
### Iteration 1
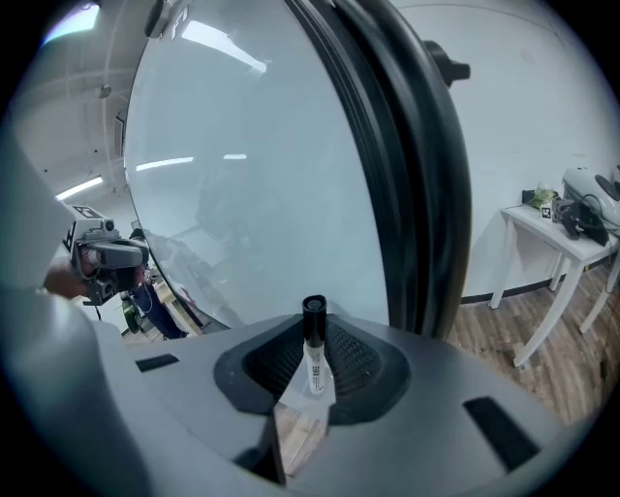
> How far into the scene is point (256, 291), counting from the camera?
Roughly 15.3 cm.
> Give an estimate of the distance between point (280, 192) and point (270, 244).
Roughly 4.3 cm.

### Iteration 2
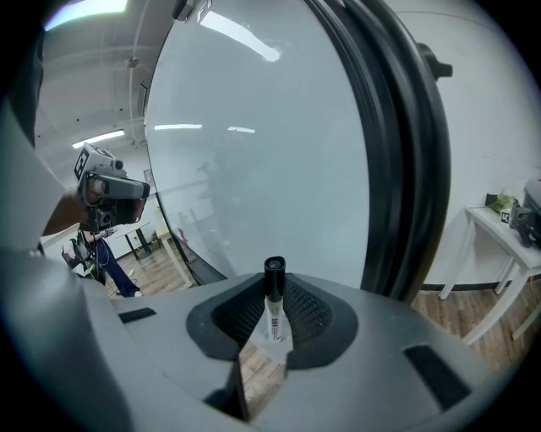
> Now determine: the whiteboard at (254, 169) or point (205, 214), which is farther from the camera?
Point (205, 214).
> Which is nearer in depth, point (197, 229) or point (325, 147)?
Point (325, 147).
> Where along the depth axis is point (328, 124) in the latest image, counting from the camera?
Roughly 6.4 cm.
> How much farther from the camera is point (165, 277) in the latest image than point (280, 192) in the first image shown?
153.2 cm.
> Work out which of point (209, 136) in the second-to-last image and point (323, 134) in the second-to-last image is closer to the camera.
Point (323, 134) in the second-to-last image.
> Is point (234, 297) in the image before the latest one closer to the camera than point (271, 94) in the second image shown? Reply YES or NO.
NO.
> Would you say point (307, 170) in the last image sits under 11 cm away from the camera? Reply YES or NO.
YES.
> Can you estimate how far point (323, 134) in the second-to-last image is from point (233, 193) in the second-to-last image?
Roughly 8.3 cm.
